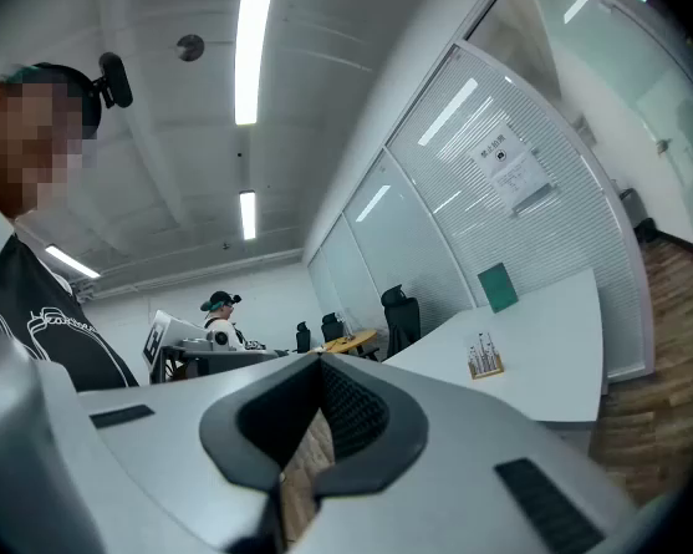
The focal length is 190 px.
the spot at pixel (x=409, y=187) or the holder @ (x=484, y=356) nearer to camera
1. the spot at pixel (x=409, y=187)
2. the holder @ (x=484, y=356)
2. the holder @ (x=484, y=356)
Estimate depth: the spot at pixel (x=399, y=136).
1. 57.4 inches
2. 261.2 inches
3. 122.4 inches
1. 57.4 inches
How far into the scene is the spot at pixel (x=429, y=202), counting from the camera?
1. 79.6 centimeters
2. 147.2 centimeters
2. 147.2 centimeters
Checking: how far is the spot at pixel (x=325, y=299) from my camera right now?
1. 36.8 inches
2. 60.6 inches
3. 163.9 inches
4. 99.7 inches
3. 163.9 inches
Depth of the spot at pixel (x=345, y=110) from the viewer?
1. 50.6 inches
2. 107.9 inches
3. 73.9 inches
3. 73.9 inches
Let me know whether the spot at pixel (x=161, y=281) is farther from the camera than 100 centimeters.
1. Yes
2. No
1. Yes
